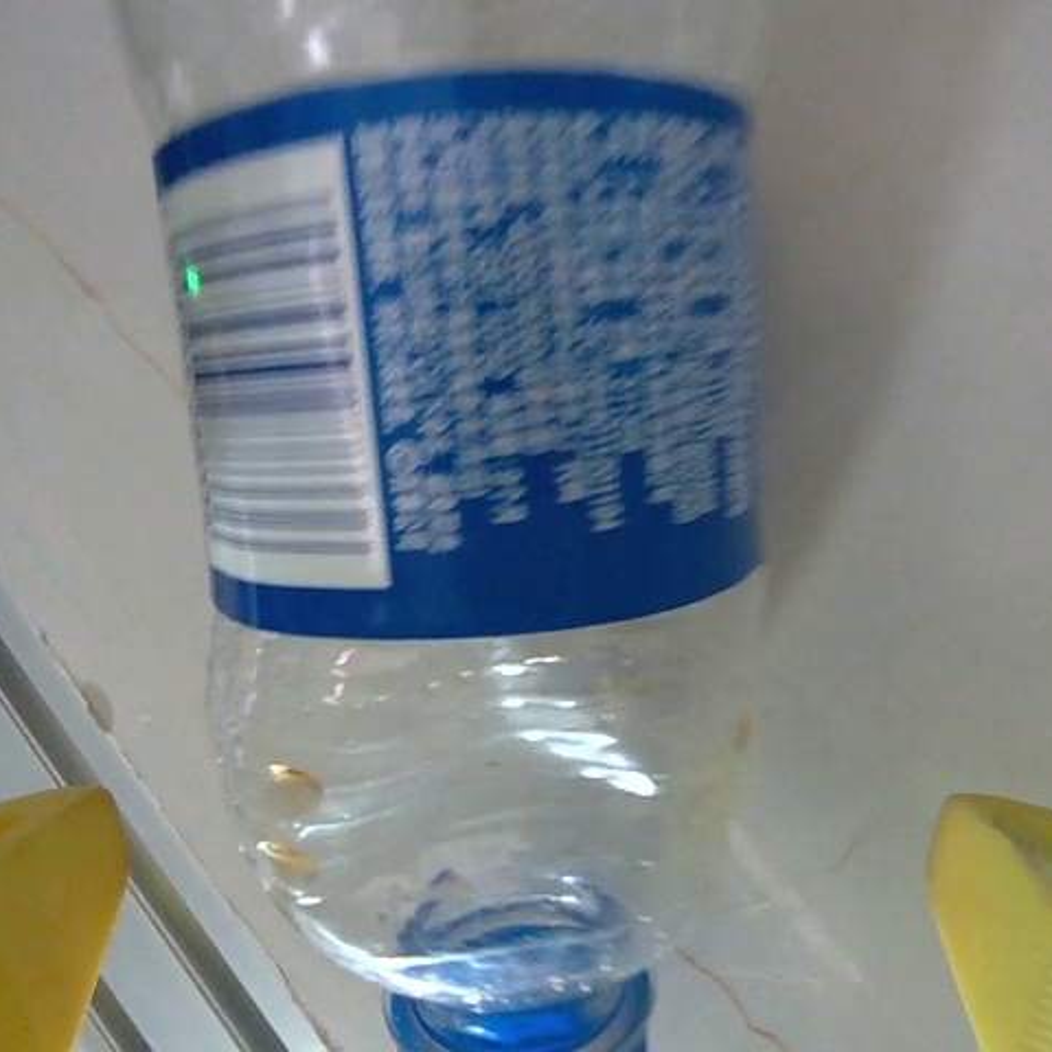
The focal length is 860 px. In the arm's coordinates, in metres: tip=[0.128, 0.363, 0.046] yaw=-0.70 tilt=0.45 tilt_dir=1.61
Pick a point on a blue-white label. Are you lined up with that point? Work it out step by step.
Blue-white label: pixel (478, 353)
Spot straight below the gripper: (595, 730)
Gap right in the image ≈ 0.004 m
Gap up in the image ≈ 0.050 m
Image right, in the arm's axes = (cos(yaw), sin(yaw)) = (cos(-0.70), sin(-0.70)) = (0.765, -0.644)
Image up, in the arm's axes = (-sin(yaw), cos(yaw)) = (0.644, 0.765)
Move = gap right · image right + gap up · image up = 0.004 · (0.765, -0.644) + 0.050 · (0.644, 0.765) = (0.035, 0.036) m
Goal = tip + move = (0.128, 0.363) + (0.035, 0.036) = (0.163, 0.399) m
Length of the move = √(0.035² + 0.036²) = 0.050 m
Lined up (within 0.02 m)? 0.050 ≥ 0.02, so no
